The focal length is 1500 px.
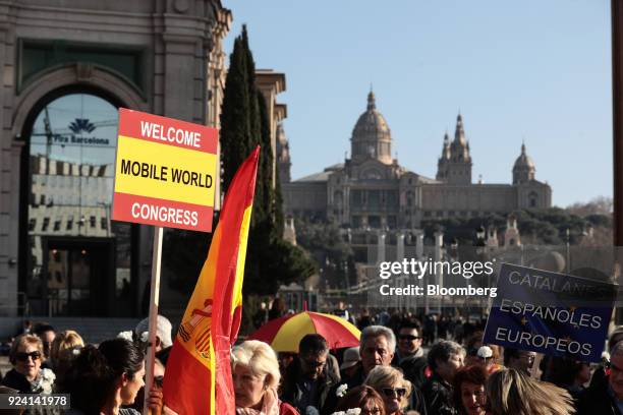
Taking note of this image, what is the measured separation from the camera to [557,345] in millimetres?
8977

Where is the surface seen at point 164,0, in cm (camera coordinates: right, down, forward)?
(-345, -486, 3512)

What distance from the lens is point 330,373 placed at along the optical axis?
11320mm

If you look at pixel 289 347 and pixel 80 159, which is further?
pixel 80 159

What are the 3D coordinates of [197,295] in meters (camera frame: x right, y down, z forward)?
(-0.57, 0.44, 7.46)

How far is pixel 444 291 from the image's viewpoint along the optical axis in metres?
10.6

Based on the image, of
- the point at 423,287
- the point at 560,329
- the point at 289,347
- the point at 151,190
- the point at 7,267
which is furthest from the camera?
the point at 7,267

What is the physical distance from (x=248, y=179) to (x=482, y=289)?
3.00 metres

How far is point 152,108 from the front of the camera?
34969mm

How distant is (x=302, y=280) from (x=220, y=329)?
35.5 meters

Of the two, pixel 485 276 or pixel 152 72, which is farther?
pixel 152 72

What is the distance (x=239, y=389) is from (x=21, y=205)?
28127 mm

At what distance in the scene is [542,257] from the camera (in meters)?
15.5

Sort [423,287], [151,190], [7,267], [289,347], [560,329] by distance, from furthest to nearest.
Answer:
[7,267]
[289,347]
[423,287]
[560,329]
[151,190]

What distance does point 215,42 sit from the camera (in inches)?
1740

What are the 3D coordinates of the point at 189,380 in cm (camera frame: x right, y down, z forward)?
(-59, 84, 727)

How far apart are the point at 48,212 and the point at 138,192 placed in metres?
28.5

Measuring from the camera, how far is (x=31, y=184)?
35344 millimetres

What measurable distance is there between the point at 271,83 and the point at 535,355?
153 feet

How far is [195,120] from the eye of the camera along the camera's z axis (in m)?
34.7

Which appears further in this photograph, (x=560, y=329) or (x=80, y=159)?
(x=80, y=159)

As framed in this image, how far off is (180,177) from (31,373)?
99.2 inches

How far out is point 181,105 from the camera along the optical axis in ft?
114
